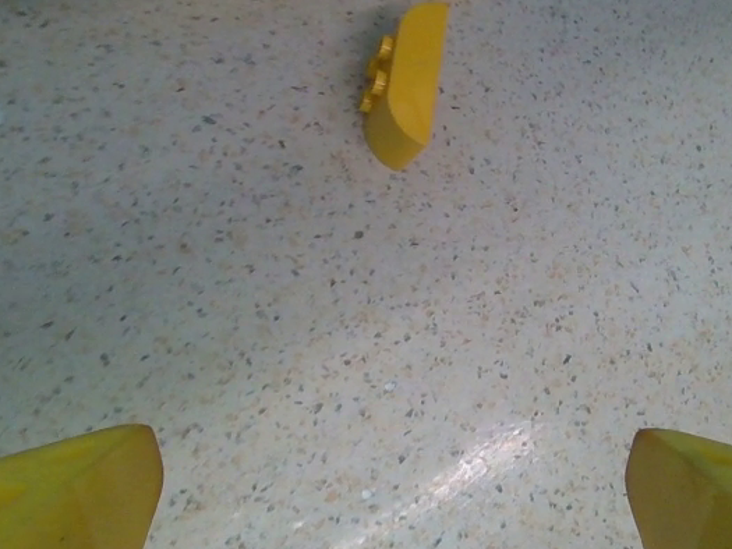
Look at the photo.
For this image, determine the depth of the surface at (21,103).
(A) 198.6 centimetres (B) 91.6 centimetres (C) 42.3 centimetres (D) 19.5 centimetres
D
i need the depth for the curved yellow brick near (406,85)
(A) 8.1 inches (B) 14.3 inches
A
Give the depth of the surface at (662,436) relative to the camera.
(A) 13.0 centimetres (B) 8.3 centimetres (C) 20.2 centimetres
B
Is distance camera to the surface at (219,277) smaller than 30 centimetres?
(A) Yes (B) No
A
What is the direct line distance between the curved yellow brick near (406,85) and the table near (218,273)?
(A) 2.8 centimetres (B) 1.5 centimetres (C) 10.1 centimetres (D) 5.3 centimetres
C
